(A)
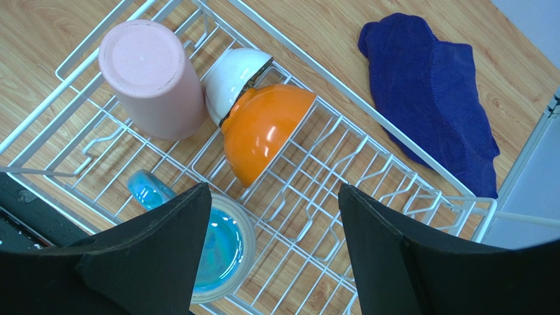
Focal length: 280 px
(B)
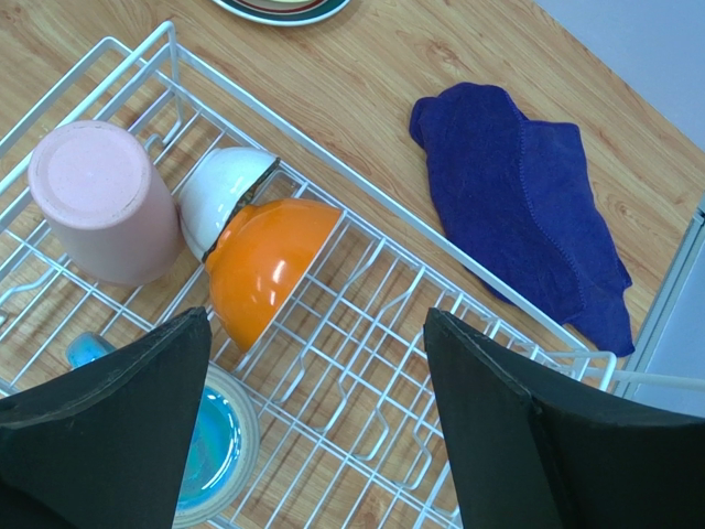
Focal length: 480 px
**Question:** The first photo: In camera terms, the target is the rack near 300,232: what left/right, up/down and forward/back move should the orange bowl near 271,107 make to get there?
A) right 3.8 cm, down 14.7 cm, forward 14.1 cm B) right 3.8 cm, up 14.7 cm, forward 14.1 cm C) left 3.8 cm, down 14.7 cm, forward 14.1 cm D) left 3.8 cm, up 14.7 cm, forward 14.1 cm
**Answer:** A)

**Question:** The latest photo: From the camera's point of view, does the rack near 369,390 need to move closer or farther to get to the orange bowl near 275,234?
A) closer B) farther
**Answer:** A)

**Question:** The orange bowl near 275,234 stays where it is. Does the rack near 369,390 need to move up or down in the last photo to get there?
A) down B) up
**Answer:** B)

